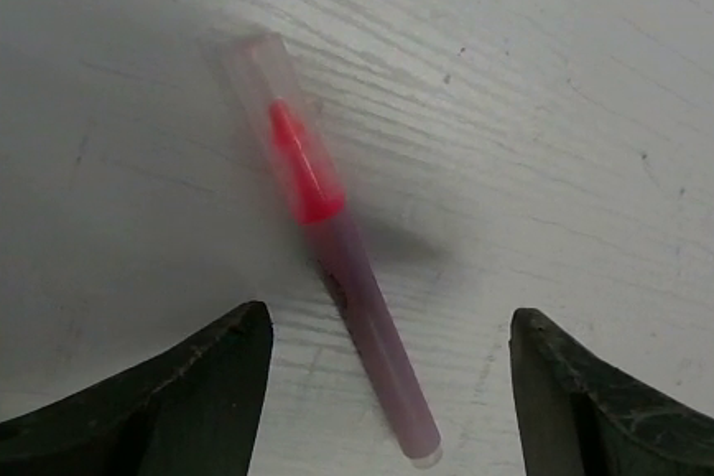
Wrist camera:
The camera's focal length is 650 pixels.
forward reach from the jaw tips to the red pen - 1.3 inches.
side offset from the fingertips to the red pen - Left by 1.1 inches.
